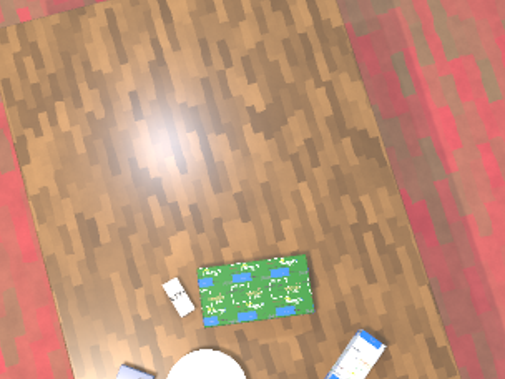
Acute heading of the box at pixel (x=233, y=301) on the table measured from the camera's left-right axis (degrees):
8°
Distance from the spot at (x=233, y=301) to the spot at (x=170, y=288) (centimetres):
10.1 cm
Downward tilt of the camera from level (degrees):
77°
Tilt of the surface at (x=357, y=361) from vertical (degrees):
90°
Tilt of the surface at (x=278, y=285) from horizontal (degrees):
0°
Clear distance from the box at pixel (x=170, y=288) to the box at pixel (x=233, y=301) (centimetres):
1.0 cm
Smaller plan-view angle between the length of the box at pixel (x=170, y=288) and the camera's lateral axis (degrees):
58°
